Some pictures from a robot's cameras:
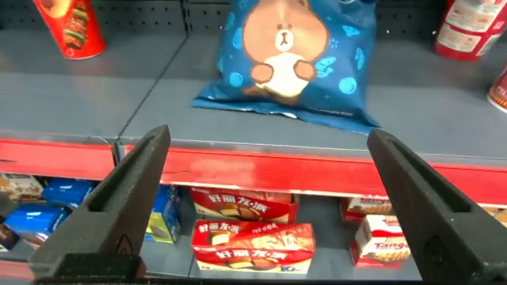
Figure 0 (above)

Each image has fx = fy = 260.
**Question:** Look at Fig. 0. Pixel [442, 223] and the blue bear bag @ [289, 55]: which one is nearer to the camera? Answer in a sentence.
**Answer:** Pixel [442, 223] is the nearer one.

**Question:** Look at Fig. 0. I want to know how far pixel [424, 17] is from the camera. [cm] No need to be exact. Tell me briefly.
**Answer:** 43 cm from the camera.

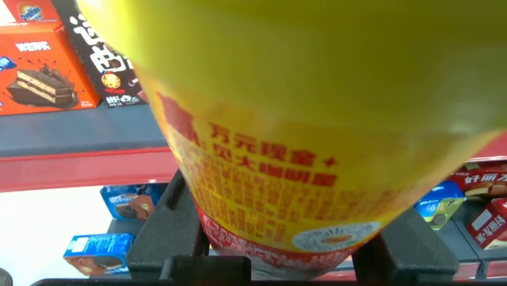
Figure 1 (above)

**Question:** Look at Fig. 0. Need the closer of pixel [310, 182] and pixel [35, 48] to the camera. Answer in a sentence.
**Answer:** Pixel [310, 182] is closer to the camera.

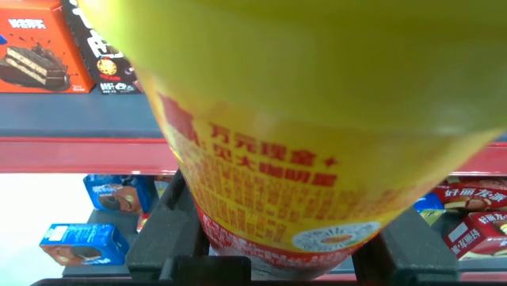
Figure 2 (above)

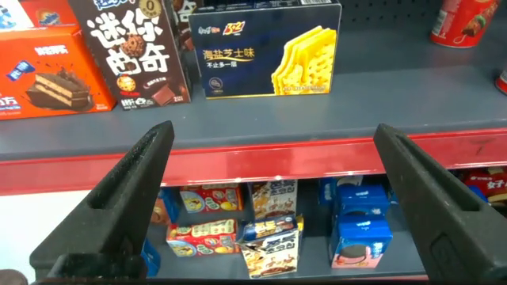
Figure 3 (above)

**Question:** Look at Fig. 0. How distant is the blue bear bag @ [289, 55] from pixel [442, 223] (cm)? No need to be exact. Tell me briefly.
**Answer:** Somewhere around 23 cm.

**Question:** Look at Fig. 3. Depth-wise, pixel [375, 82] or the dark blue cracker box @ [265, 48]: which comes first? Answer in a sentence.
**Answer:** The dark blue cracker box @ [265, 48] is closer.

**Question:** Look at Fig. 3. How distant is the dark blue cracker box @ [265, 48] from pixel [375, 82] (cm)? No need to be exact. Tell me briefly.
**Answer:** About 16 cm apart.

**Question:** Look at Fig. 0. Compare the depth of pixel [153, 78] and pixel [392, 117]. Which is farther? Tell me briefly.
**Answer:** Farther: pixel [153, 78]

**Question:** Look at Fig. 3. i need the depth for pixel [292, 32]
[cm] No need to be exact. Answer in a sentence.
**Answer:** Pixel [292, 32] sits about 28 cm away.

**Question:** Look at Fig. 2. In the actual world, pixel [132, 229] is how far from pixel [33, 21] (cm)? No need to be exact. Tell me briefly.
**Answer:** Best guess: 47 cm.

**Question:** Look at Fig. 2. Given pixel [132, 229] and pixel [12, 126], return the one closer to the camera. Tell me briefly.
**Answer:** pixel [12, 126]

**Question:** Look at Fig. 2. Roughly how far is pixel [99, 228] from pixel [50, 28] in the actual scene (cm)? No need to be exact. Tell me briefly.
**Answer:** Just about 42 cm.

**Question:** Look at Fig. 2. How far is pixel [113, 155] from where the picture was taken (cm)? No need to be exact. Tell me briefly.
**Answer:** About 28 cm.

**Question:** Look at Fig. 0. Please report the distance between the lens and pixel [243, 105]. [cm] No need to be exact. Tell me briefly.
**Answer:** Approximately 31 cm.

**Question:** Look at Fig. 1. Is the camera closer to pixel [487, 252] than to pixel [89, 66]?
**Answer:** no

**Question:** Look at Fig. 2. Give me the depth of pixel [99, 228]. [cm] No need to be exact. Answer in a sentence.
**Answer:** I'd say 54 cm.

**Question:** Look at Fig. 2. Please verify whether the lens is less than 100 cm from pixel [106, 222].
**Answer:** yes

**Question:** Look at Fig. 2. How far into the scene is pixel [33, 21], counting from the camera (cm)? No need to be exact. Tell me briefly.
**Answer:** 26 cm or so.

